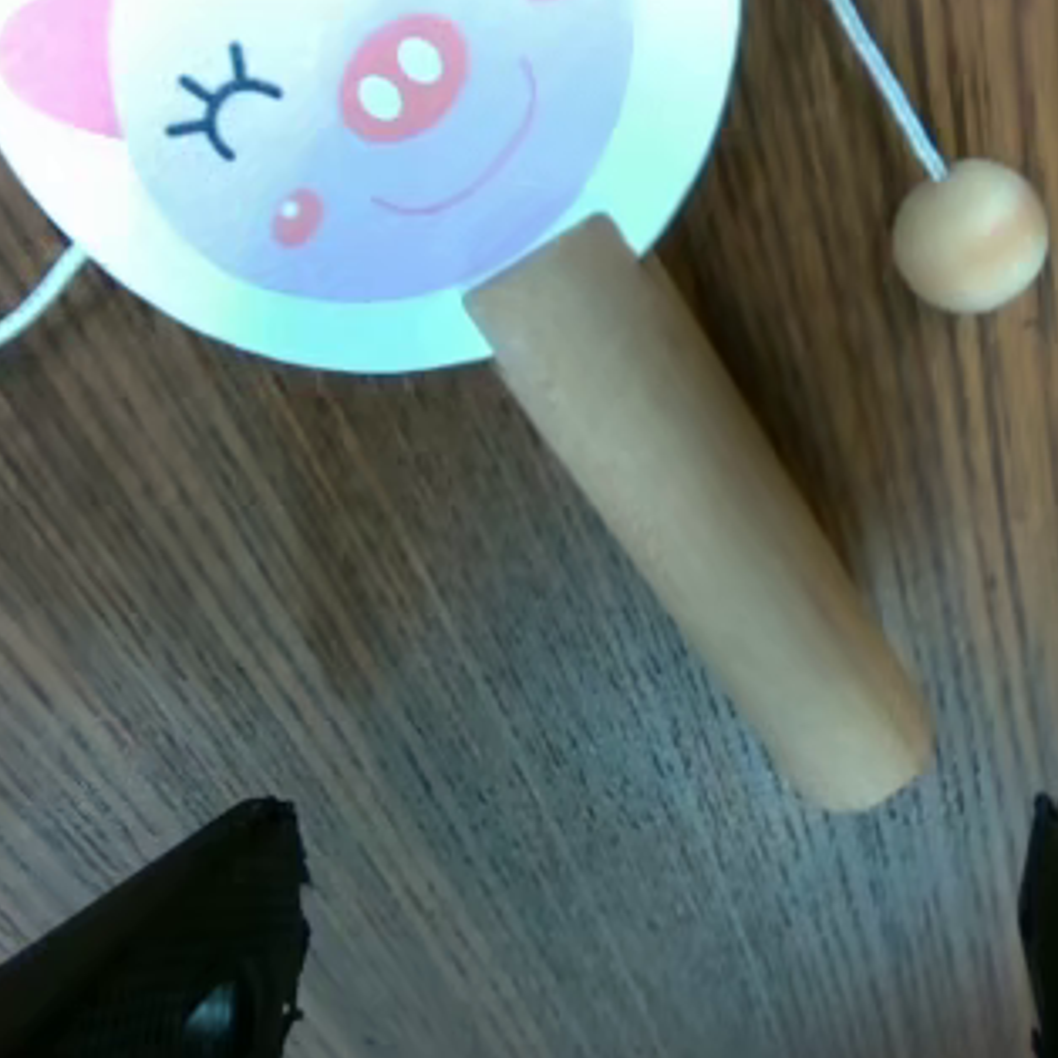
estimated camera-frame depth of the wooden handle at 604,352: 8.1 centimetres
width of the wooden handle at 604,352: 1.4 centimetres
